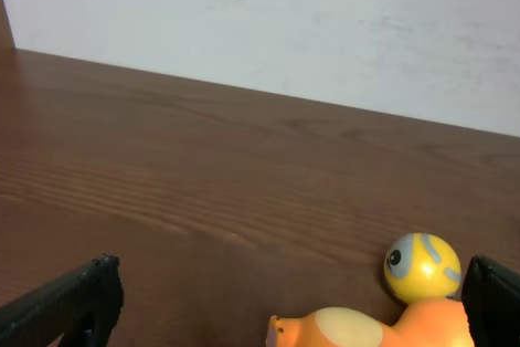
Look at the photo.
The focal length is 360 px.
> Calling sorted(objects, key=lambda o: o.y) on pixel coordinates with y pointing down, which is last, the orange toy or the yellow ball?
the orange toy
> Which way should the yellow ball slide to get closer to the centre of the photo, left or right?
left
